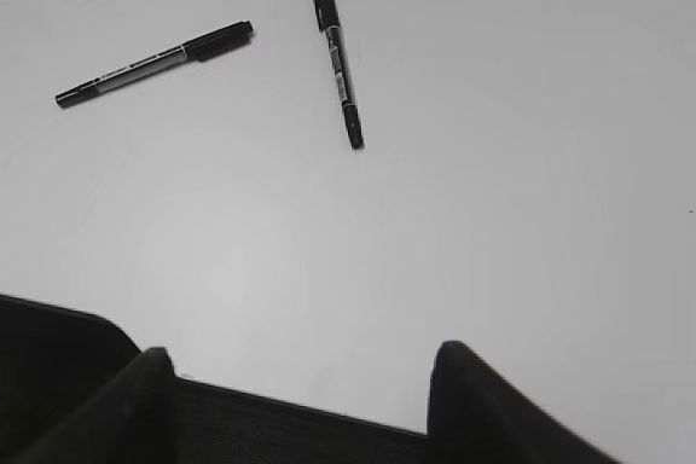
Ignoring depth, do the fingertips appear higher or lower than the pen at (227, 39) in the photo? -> lower
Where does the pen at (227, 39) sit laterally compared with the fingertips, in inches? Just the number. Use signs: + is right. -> -1.8
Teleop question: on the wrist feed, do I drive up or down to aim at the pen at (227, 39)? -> up
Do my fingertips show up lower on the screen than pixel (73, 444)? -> no
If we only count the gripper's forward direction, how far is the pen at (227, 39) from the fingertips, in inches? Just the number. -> 12.8
